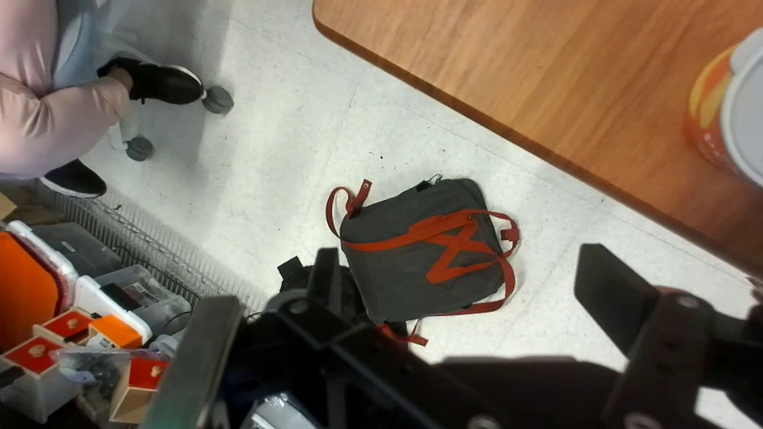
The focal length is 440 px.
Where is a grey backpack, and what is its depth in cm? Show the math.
Location: (427, 261)
Endpoints: (346, 255), (519, 235)
Apparent size = √((519 - 346)² + (255 - 235)²) = 174 px
Real size ≈ 40.8 cm
Distance from the camera = focal length × real size / apparent size = 440 × 40.8 / 174 = 103.2 cm
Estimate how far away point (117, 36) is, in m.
1.292
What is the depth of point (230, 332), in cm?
10.2
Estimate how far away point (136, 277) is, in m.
1.272
